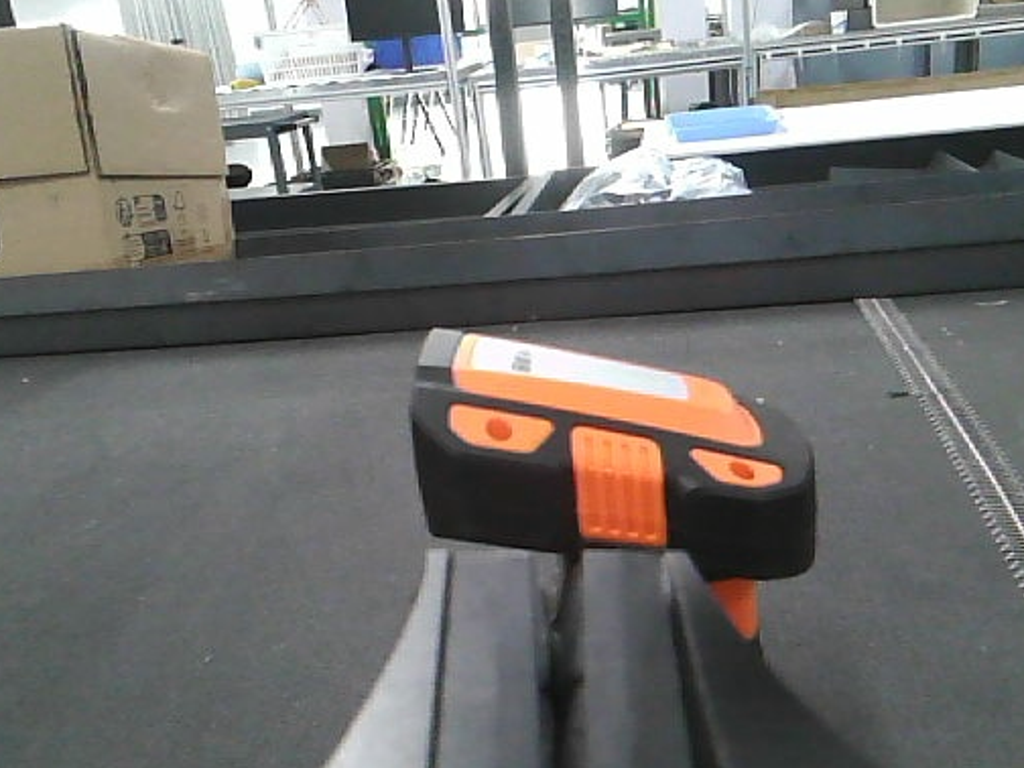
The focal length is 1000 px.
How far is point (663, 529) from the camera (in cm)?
23.5
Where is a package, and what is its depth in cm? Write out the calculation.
Position in the image: (66, 147)
Edge pixels: (52, 27), (70, 268)
Size in the image = √((70 − 52)² + (268 − 27)²) = 242 px
True size ≈ 21.7 cm
Distance from the camera = focal length × true size / size in the image = 1000 × 21.7 / 242 = 89.7 cm
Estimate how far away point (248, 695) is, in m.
0.438
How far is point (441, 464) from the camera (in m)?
0.228
